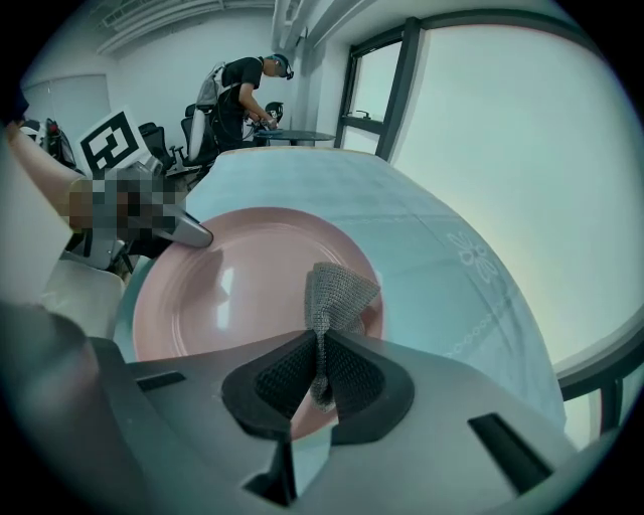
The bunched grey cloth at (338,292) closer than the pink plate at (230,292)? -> yes
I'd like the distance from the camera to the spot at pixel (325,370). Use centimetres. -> Approximately 9.7 centimetres.
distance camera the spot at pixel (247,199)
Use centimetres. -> Roughly 28.5 centimetres from the viewpoint.
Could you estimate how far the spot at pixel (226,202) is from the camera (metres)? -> That's 0.273 metres.
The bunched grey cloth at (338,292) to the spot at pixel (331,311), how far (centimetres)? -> 1.6 centimetres or so.
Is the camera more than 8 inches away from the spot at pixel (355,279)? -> no
